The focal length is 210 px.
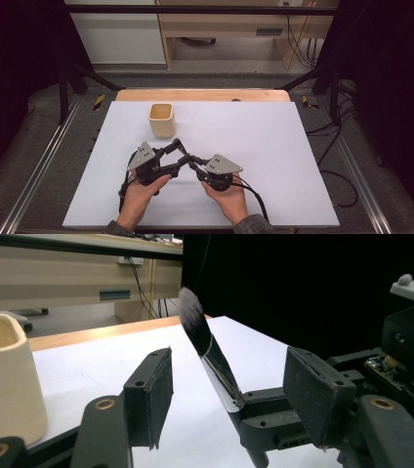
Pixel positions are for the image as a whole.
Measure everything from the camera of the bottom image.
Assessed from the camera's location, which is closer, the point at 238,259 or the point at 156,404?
the point at 156,404

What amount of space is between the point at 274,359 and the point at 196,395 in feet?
0.735

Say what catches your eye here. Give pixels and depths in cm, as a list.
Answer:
- brush (205, 348): 8.8 cm

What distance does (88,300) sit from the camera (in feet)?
4.556

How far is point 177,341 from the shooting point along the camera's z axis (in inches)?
18.13

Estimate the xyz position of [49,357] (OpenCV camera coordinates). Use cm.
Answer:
(-25.2, 1.0, 33.5)

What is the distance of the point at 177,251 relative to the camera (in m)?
1.401

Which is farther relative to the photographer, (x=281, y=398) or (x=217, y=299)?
(x=217, y=299)

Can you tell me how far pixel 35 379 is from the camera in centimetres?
18.4

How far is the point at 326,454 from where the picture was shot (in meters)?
0.253

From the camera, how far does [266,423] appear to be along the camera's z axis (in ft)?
0.385

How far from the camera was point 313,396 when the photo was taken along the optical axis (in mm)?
79

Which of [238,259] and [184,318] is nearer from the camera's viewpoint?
[184,318]

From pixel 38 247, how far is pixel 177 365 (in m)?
0.903

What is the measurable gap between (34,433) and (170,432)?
0.431 ft

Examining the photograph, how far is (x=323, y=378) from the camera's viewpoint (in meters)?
0.074

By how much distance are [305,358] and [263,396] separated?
0.173 feet

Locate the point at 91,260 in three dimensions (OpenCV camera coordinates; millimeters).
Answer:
(-707, -550, 1281)
